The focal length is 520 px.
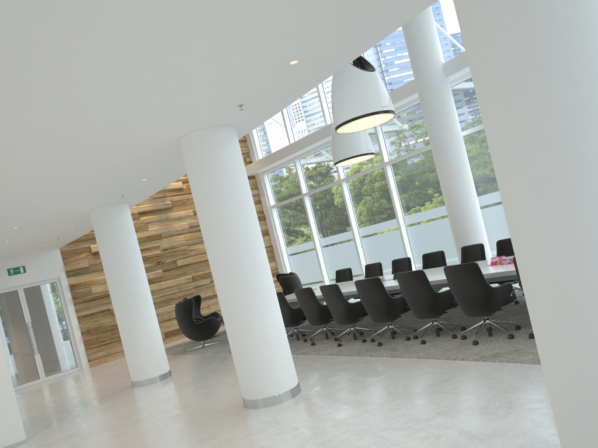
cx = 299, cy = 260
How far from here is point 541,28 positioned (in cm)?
241

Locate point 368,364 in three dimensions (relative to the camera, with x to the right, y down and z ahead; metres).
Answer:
(0.86, 1.29, 6.37)

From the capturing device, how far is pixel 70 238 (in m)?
11.7

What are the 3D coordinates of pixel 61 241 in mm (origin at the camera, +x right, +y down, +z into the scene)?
(-5442, -413, 11842)

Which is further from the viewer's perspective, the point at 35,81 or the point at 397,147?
the point at 397,147

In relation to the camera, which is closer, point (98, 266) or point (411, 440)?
point (411, 440)

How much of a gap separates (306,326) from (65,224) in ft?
16.6

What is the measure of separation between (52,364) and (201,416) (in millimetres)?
8390

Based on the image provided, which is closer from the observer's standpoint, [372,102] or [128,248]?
[372,102]

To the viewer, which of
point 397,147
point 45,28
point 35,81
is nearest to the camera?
point 45,28

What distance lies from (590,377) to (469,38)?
1810 mm

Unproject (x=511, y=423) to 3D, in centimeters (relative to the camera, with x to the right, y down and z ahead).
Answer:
(151, 117, 368)

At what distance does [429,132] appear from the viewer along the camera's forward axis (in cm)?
1070

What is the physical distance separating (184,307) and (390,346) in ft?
18.6

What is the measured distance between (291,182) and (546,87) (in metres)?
13.4

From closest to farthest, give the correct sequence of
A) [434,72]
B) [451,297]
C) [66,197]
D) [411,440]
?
[411,440] → [451,297] → [66,197] → [434,72]

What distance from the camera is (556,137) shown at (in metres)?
2.43

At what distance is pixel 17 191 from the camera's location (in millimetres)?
6347

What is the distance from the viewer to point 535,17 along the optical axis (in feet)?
7.90

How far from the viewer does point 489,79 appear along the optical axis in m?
2.61

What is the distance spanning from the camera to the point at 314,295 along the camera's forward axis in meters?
8.33

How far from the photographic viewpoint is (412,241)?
12728mm

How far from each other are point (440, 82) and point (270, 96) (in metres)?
6.51
